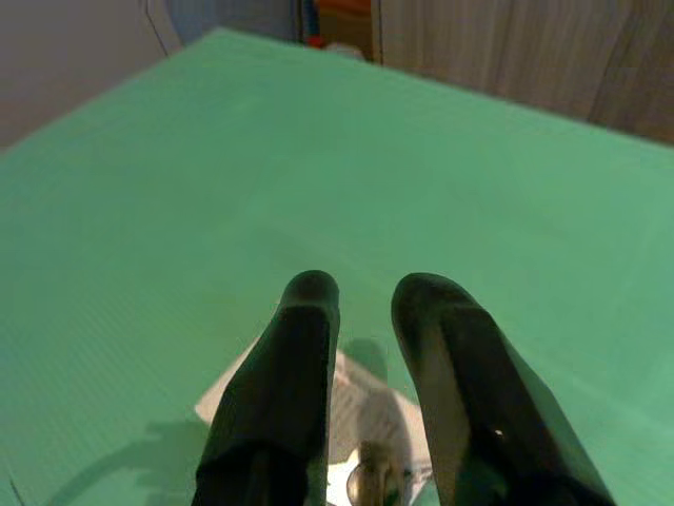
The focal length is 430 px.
What distance is the spot at pixel <433, 279> from the camera at? 0.099m
Looking at this photo, what's the depth of the spot at pixel <277, 131>? 0.284m
What is the distance between the camera and the spot at pixel <393, 421>? 0.153m
Which one is farther, camera-wise: the spot at pixel <489, 330> or the spot at pixel <599, 21>? the spot at pixel <599, 21>
Which sits further from the lens, the spot at pixel <576, 30> or the spot at pixel <319, 18>? the spot at pixel <319, 18>
